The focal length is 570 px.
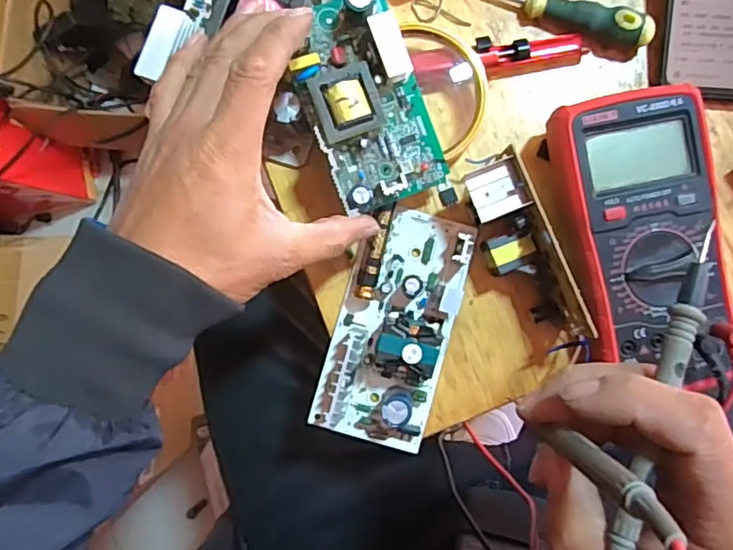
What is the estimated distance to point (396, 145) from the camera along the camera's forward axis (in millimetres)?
342

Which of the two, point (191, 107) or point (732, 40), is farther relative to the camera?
point (732, 40)

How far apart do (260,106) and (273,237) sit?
64mm

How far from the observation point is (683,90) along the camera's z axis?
309mm

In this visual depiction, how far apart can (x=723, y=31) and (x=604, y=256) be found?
0.575ft

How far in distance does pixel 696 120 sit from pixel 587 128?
0.216 ft

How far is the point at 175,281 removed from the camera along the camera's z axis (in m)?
0.273

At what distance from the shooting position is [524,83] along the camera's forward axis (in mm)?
371

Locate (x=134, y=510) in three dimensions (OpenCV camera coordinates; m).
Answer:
(-0.345, 0.352, 0.980)

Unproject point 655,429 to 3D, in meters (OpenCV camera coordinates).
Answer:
(0.100, 0.053, 0.193)

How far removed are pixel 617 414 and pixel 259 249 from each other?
17.7 centimetres

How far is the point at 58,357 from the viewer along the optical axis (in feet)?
0.890

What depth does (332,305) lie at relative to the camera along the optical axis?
1.253 ft

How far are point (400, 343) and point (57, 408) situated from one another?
0.541ft

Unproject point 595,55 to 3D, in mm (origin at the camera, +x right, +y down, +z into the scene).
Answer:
(158, -151, 364)

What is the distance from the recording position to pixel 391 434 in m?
0.377

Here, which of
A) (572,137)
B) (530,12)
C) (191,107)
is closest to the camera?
(191,107)

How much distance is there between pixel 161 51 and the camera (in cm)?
33.2

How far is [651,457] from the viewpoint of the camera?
207 mm

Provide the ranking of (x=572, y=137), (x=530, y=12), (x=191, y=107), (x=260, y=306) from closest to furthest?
(x=191, y=107), (x=572, y=137), (x=530, y=12), (x=260, y=306)

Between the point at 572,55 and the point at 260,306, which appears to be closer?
the point at 572,55

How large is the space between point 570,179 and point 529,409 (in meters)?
0.149
